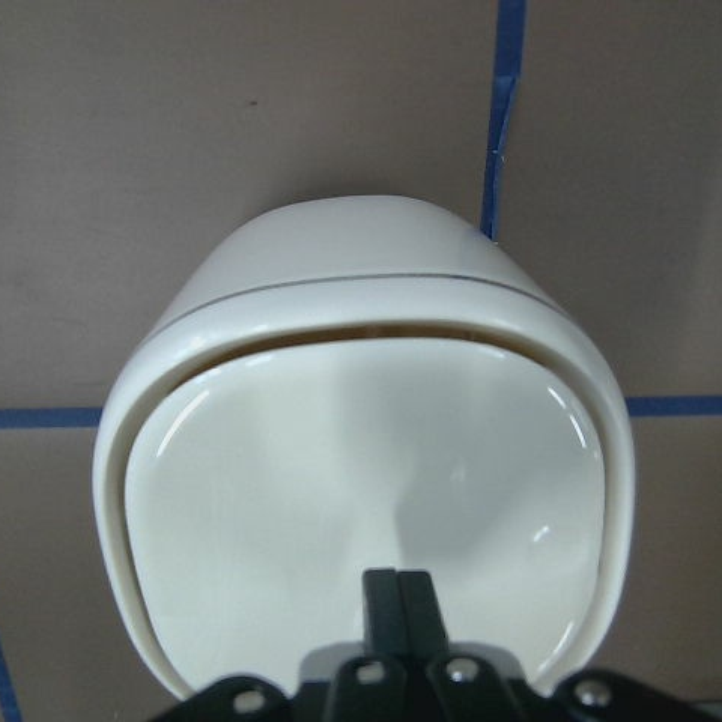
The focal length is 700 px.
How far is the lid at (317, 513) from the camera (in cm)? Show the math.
True size ≈ 11.0 cm
Edges: (126, 519), (604, 505)
Apparent size = √((604 - 126)² + (519 - 505)²) = 478 px
Distance from the camera = focal length · true size / apparent size = 700 · 11.0 / 478 = 16.1 cm
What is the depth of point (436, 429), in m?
0.152
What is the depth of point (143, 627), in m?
0.177
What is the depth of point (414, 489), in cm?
15.8
